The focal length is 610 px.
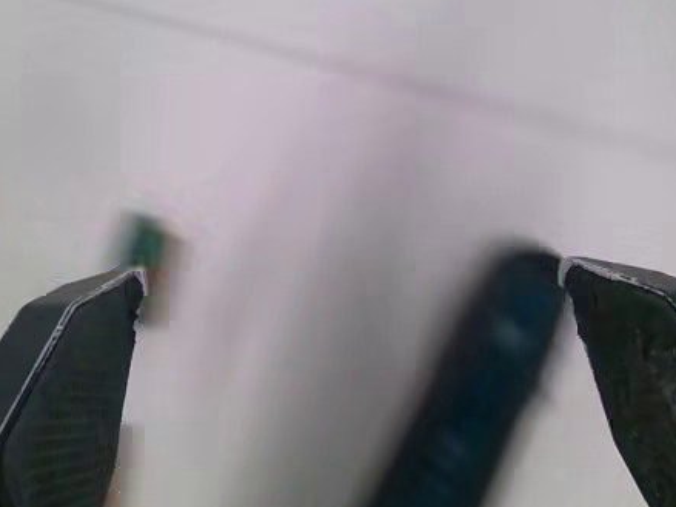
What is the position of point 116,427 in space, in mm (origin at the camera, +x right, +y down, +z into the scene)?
(-33, 26, 89)

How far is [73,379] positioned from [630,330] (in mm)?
72

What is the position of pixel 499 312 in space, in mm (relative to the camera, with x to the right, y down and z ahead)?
(64, 23, 244)

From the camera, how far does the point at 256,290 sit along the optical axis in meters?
0.256

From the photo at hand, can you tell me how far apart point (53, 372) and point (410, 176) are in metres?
0.228

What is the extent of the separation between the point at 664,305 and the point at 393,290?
0.591 feet

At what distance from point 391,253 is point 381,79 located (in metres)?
0.090

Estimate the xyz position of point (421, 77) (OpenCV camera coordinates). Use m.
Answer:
(0.040, -0.085, 0.297)

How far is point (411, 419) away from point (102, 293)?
168 mm

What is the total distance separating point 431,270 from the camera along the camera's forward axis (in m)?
0.258

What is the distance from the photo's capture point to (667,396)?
0.248 feet

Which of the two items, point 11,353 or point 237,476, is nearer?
point 11,353

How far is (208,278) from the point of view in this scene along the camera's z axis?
0.257 m

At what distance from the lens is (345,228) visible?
26.9 cm

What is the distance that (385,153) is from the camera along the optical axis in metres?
0.283

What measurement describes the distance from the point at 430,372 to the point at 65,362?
0.183m

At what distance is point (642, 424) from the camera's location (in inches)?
3.22

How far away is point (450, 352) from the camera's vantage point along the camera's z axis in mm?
239

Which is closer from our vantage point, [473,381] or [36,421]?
[36,421]

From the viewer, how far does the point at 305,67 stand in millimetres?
291

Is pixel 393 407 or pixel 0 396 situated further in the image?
pixel 393 407
